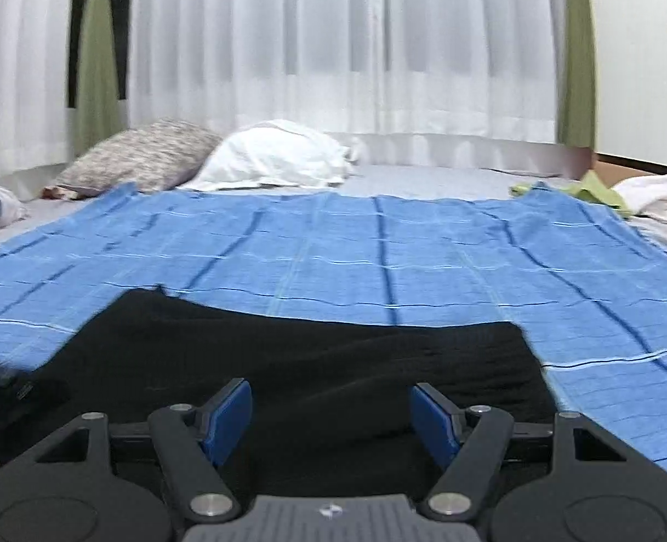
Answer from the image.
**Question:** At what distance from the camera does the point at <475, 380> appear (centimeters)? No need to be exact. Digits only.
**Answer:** 21

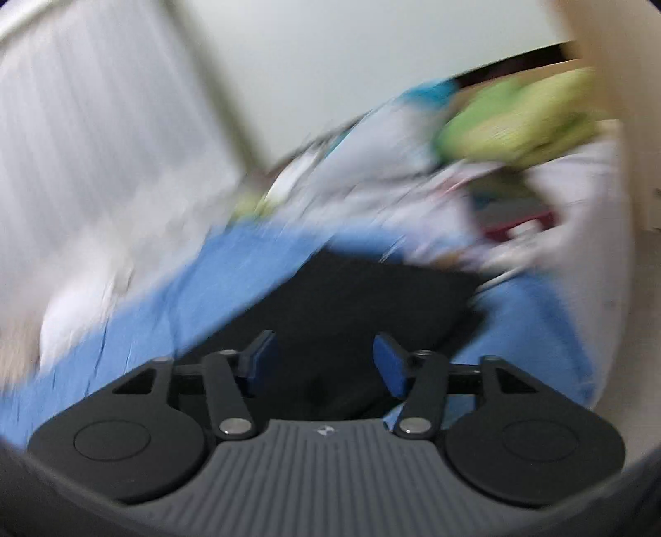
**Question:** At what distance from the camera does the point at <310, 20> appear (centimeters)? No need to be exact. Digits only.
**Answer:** 68

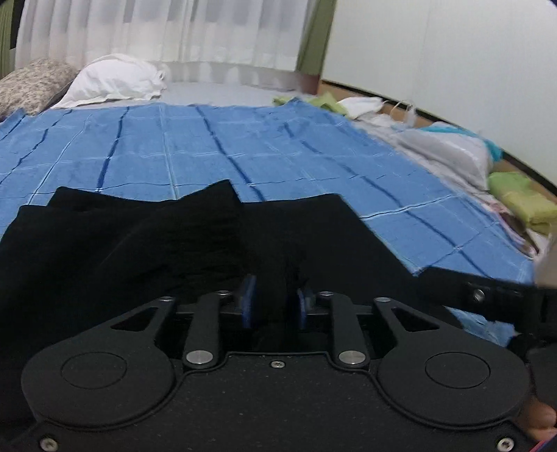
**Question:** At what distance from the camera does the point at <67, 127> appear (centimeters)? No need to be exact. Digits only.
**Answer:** 43

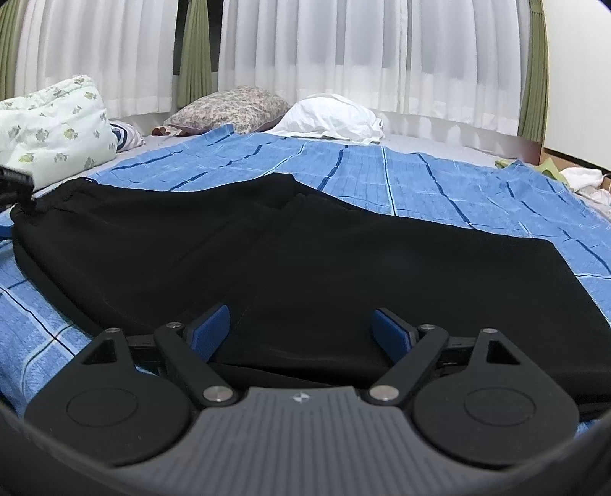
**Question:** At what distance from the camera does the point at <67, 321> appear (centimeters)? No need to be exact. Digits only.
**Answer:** 13

